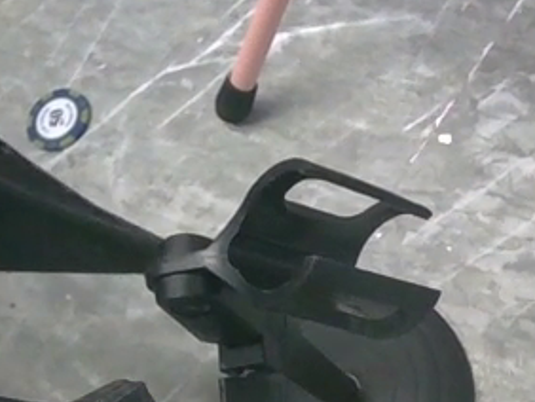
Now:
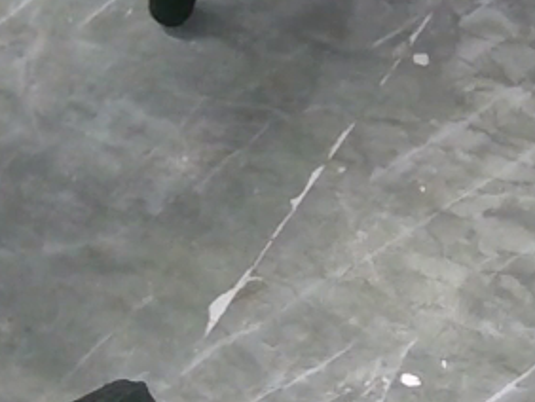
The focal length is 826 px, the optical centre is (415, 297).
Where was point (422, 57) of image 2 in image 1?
[445, 137]
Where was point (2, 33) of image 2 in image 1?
[96, 137]
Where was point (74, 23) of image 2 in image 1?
[154, 126]
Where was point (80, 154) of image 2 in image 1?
[159, 233]
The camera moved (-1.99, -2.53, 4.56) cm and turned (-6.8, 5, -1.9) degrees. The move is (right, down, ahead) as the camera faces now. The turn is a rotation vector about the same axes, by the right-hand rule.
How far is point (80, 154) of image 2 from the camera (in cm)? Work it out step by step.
Same point in image 1: (159, 233)
Lens distortion: small
With the camera's turn undone = (159, 233) rotated by (6.8, -5, 1.9) degrees = (76, 119)
Shift in y = 119 - 154 = -35 px
Pixels from centre = 119 - 297 = -178 px
Depth = (focal length · move down - pixels from centre · move ahead) / shift = (826 · (-2.53) - (-178) · 4.56) / (-35) = (-2089.78 - (-811.68)) / (-35) = -1278.1 / (-35) = 36.5 cm
